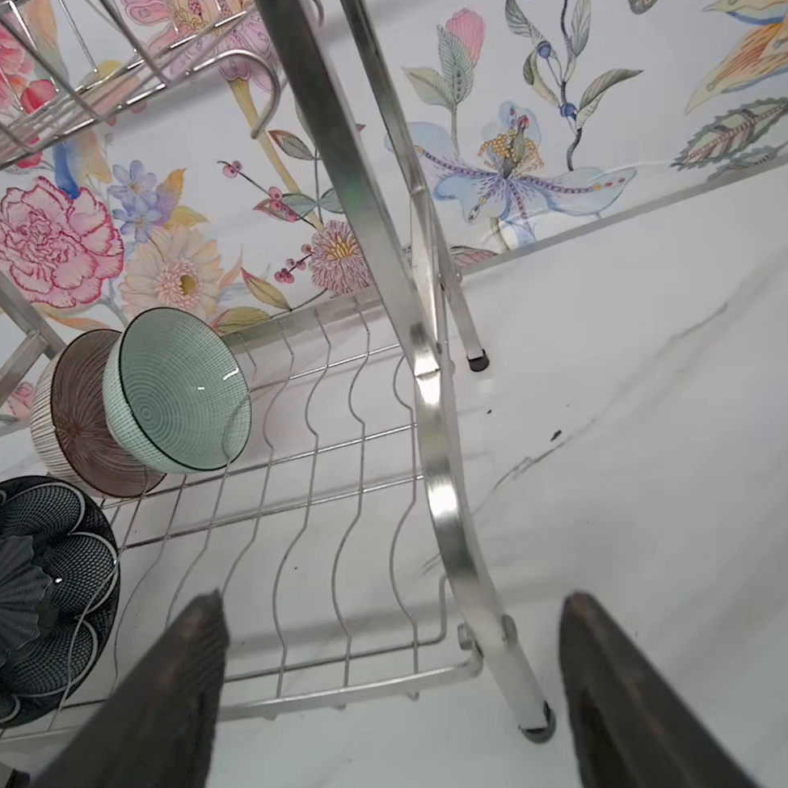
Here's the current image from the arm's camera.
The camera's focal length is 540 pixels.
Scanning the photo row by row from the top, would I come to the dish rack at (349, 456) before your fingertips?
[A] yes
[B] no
[A] yes

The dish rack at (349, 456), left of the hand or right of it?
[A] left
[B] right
[A] left

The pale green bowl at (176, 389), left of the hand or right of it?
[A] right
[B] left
[B] left

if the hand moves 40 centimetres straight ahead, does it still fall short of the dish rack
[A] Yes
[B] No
[B] No

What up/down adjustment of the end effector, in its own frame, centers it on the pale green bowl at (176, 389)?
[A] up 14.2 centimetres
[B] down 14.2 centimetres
[B] down 14.2 centimetres

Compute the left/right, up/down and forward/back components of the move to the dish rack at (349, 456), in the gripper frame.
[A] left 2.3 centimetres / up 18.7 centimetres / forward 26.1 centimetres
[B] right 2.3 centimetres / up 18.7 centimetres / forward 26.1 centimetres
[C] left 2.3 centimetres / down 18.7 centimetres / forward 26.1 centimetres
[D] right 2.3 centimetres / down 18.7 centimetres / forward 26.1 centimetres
[C] left 2.3 centimetres / down 18.7 centimetres / forward 26.1 centimetres

